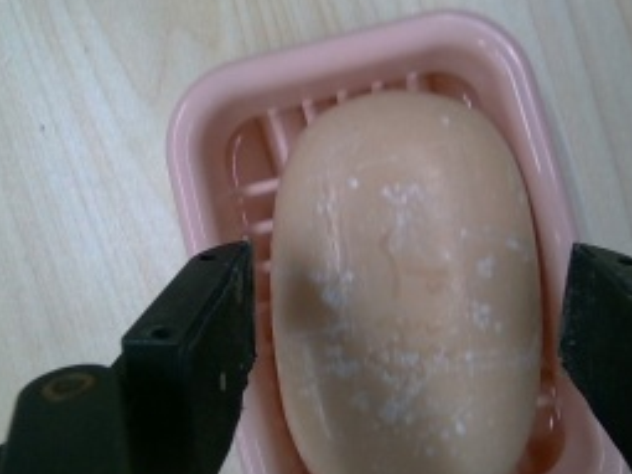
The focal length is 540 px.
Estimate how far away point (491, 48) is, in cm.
12.2
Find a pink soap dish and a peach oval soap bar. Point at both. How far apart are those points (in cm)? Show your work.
Pink soap dish: pixel (442, 53), depth ≈ 12.3 cm
Peach oval soap bar: pixel (405, 274), depth ≈ 10.9 cm
Difference in the image plane ≈ 5.1 cm
Depth difference = 12.3 - 10.9 = 1.4 cm
Distance = √(difference in the image plane² + depth difference²) = √(5.1² + 1.4²) = 5.3 cm
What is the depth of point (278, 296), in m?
0.116
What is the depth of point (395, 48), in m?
0.122
